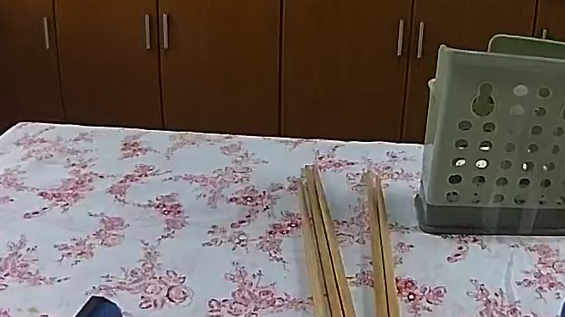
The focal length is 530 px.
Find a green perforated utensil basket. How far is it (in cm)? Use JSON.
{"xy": [516, 111], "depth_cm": 34.6}
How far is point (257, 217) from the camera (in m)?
0.391
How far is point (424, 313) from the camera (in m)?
0.301
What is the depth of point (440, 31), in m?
1.467
